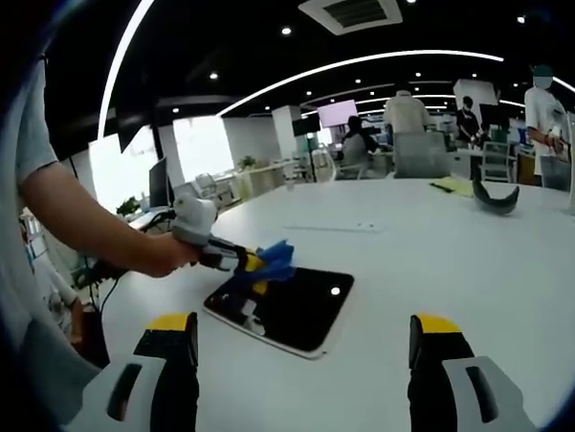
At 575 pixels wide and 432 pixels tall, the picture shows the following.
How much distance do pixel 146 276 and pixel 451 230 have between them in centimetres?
81.5

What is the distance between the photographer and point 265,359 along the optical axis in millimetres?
196

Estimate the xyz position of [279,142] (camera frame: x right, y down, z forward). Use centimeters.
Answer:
(-24.6, -229.1, 598.9)

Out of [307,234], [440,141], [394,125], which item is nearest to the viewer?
[307,234]

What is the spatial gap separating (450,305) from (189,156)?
5.298m

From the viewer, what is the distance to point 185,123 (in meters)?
4.308

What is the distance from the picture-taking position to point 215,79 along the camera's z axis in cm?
330.0

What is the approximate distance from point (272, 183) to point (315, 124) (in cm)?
160.3

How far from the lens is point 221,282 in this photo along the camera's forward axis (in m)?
0.383

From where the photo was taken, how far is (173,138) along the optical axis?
4.103 metres

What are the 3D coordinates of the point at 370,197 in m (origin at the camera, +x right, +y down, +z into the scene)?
(0.304, -0.069, 0.696)

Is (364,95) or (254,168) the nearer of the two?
(254,168)

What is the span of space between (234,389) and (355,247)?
341mm

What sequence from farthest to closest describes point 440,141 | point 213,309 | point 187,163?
point 187,163 > point 440,141 > point 213,309

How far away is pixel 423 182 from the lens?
0.763 meters

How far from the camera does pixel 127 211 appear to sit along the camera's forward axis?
2.199 meters

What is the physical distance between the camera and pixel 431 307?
0.645 ft

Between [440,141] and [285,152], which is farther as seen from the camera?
[285,152]

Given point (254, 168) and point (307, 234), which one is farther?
point (254, 168)

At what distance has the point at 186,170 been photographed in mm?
4400

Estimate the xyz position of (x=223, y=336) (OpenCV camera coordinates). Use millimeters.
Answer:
(-94, 171, 241)

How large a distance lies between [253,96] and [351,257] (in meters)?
5.005

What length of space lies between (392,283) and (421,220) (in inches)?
10.31
